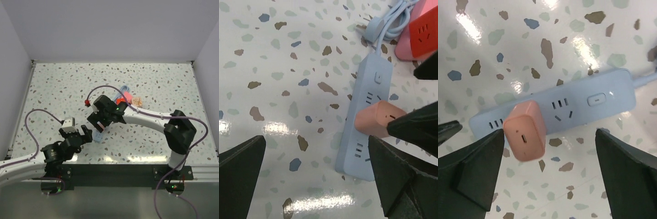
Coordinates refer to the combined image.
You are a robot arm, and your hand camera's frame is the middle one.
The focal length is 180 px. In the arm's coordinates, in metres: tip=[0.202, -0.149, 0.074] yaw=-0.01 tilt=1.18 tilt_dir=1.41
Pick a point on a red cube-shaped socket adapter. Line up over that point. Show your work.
Red cube-shaped socket adapter: at (435, 25)
Spot straight below the gripper: (298, 148)
Offset right in the image ≈ 0.164 m
Offset up in the image ≈ 0.164 m
Image right, in the arm's axes = (cos(yaw), sin(yaw)) = (cos(-0.01), sin(-0.01)) = (1.000, -0.010)
Image up, in the arm's axes = (-sin(yaw), cos(yaw)) = (0.010, 1.000)
Move = offset right × image right + offset up × image up = 0.164 × (1.000, -0.010) + 0.164 × (0.010, 1.000) = (0.166, 0.162) m
New position = tip + move = (0.202, -0.149) + (0.166, 0.162) = (0.368, 0.013) m
Length of the move = √(0.166² + 0.162²) = 0.232 m
Already lined up (within 0.02 m)? 0.232 ≥ 0.02, so no
